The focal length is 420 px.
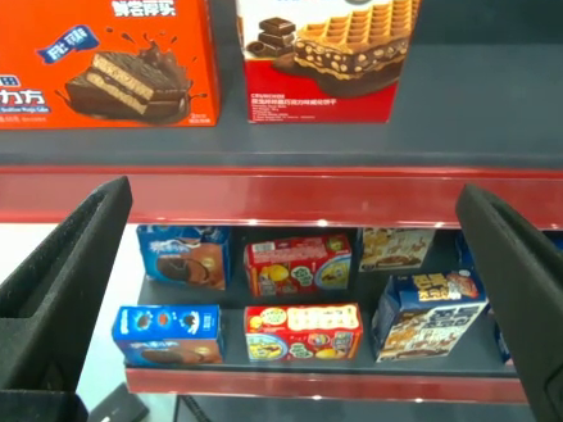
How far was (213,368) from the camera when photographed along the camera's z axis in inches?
22.38

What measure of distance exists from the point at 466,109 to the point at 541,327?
0.796ft

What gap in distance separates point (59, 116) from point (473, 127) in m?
0.274

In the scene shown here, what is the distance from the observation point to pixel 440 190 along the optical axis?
27.1cm

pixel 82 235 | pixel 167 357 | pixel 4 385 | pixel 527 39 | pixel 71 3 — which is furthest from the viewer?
pixel 167 357

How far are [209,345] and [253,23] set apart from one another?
405 millimetres

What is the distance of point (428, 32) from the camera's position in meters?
0.371

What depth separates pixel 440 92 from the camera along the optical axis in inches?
12.45

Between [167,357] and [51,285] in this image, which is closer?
[51,285]

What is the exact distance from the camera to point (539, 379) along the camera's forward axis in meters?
0.093

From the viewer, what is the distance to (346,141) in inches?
10.95

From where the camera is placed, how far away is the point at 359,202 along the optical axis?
0.274 m

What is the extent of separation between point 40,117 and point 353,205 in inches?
8.42

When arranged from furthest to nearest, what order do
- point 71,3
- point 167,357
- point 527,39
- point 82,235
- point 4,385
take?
point 167,357, point 527,39, point 71,3, point 82,235, point 4,385

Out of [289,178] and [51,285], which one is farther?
[289,178]

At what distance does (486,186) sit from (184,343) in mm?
394

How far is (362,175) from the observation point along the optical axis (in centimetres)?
26.5

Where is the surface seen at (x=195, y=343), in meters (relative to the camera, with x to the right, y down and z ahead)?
(-0.106, 0.163, 0.523)

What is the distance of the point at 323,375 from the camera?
0.570 m

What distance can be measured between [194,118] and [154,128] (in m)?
0.028

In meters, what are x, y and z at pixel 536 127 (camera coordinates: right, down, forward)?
(0.169, -0.055, 0.294)

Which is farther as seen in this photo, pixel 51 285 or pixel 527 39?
pixel 527 39

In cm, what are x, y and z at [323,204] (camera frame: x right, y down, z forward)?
(2.7, -0.4, 27.4)
